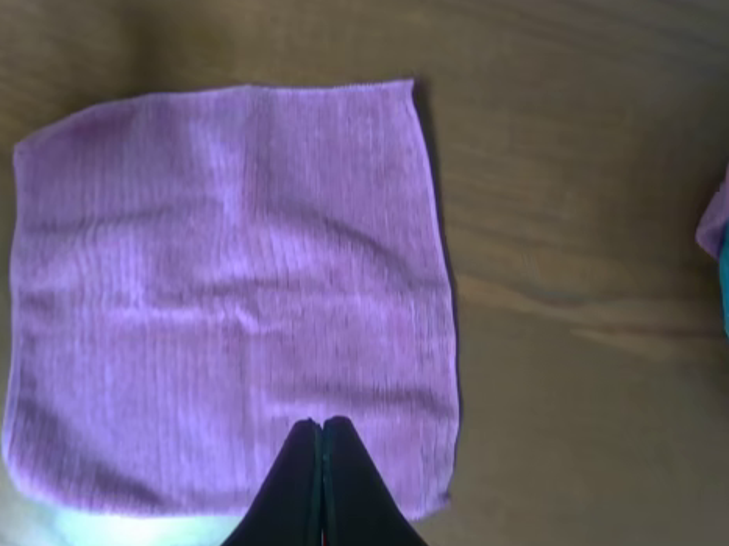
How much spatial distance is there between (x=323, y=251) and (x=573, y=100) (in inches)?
7.85

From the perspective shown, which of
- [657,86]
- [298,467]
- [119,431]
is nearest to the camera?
[298,467]

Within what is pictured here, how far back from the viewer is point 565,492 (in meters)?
0.337

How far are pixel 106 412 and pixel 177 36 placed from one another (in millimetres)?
275

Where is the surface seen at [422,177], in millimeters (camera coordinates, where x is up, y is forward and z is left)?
(65, 349, -38)

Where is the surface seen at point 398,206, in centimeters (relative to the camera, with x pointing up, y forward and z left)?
(4.5, 34.9, -2.2)

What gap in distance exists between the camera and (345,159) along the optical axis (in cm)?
35.2

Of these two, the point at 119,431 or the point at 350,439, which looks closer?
the point at 350,439

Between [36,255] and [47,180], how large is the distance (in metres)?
0.056

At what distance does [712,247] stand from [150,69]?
401 millimetres

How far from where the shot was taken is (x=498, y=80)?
1.177 ft

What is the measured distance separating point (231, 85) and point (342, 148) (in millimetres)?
94

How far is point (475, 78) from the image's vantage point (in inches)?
14.13

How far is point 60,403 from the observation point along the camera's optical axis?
331 mm

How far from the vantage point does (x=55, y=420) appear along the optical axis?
329 mm

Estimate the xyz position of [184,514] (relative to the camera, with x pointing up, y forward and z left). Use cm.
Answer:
(-16.3, 33.1, 12.1)

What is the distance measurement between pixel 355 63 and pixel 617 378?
0.276 meters

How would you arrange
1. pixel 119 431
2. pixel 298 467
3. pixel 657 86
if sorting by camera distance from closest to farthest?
1. pixel 298 467
2. pixel 119 431
3. pixel 657 86

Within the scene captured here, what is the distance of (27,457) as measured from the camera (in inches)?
12.48

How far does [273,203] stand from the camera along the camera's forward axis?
0.345m

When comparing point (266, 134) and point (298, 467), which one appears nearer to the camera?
point (298, 467)

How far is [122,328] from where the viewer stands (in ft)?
1.115
